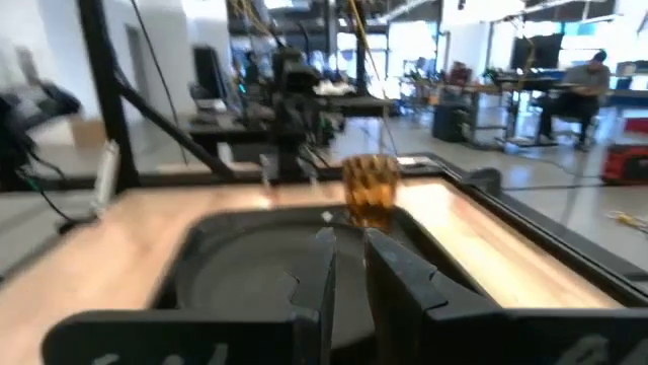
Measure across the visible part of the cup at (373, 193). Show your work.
Actual size: about 7.6 cm
Opposite edges: (345, 193), (395, 193)
Size in pixels = 395 - 345 = 50 px
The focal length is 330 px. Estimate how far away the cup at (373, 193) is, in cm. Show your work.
Depth = focal length * actual size / size in pixels = 330 * 7.6 / 50 = 50.2 cm
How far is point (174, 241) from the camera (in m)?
0.512
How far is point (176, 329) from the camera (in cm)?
3.5
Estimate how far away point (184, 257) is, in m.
0.448
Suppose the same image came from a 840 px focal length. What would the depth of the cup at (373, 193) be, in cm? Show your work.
Depth = focal length * actual size / size in pixels = 840 * 7.6 / 50 = 127.7 cm
